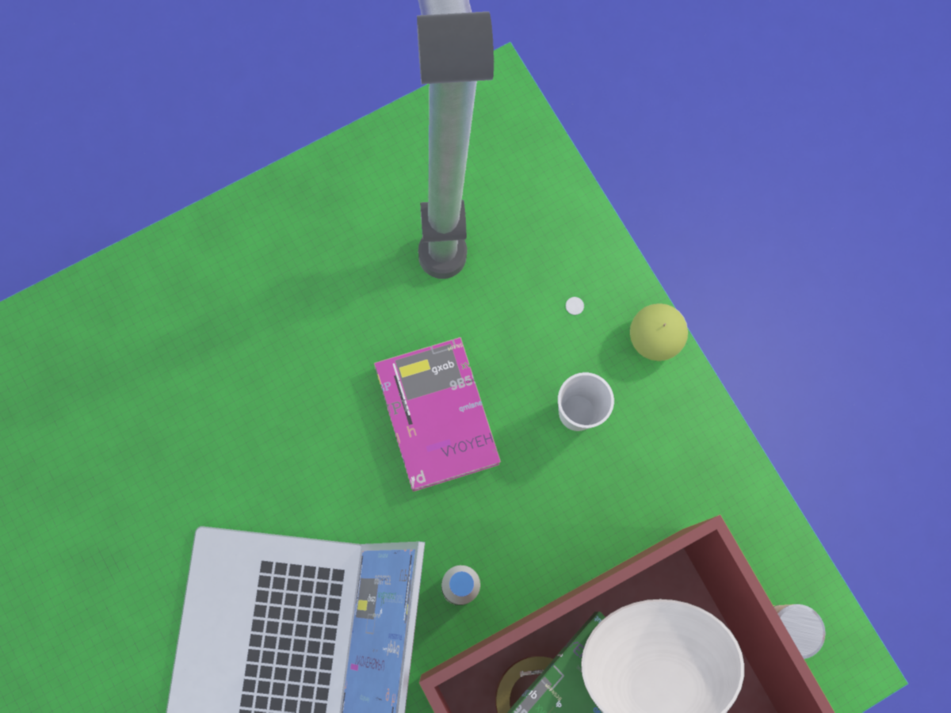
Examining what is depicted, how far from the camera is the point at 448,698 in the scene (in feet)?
5.103

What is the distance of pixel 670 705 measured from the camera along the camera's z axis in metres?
1.375

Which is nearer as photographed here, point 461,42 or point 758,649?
point 461,42

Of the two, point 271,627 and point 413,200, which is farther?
point 413,200

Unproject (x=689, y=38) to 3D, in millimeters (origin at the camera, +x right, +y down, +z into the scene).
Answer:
(504, -747, 2802)

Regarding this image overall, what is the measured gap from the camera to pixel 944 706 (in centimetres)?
248.8

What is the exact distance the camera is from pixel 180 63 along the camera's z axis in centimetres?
274.6

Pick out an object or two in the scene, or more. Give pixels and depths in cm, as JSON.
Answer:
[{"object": "bowl", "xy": [662, 661], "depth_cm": 142.2}, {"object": "cup", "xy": [585, 402], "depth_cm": 164.6}]

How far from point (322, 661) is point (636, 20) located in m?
1.825

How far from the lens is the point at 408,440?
5.248 feet

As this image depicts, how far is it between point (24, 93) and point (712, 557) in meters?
1.996

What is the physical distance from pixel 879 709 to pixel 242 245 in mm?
1673

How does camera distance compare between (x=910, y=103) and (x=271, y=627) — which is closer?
(x=271, y=627)

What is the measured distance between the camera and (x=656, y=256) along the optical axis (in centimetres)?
268.2

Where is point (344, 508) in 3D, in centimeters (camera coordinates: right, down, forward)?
(-17.7, 20.5, 160.8)

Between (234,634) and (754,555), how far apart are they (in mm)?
700

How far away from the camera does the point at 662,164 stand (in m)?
2.731

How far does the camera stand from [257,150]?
270.6 centimetres
